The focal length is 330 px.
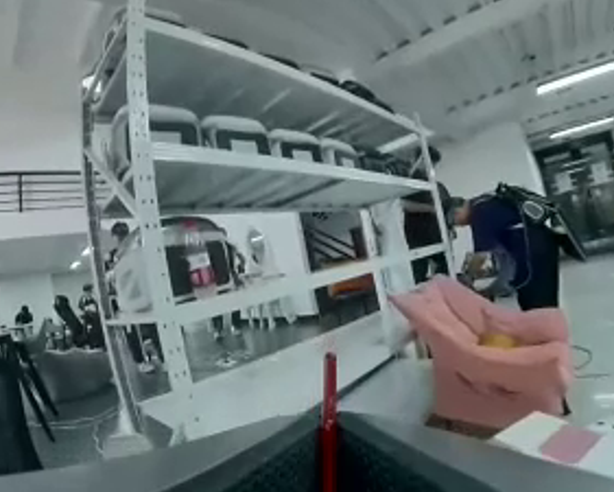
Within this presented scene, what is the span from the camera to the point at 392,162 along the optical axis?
2.084 metres

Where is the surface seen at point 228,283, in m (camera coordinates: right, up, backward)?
(-0.260, -0.122, -1.072)

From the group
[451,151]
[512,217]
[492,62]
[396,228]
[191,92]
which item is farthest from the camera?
[451,151]

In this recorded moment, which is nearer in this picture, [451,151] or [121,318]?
[121,318]

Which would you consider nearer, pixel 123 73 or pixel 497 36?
pixel 123 73

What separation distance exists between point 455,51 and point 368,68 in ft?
3.181

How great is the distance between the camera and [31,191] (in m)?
5.680

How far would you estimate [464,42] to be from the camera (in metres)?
2.588

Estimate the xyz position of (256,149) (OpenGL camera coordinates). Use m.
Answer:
(-0.201, 0.381, -1.280)

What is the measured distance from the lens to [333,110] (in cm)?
170.3

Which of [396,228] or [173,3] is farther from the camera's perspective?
[396,228]

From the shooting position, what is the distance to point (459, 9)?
92.86 inches

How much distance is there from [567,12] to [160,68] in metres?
3.600

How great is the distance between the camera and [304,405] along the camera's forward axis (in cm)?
98.5

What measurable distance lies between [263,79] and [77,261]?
709.2cm

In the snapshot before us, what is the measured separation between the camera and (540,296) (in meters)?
1.910

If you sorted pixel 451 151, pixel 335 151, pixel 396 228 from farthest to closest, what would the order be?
pixel 451 151 → pixel 396 228 → pixel 335 151

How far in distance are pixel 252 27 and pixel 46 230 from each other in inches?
246.99

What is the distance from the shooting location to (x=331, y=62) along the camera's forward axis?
2.791 m

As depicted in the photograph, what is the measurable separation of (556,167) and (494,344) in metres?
4.645

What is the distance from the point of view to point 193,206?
4.984 feet

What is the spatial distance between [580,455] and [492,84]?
15.906 ft

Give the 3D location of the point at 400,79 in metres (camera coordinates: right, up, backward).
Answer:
(1.076, 1.953, -3.527)
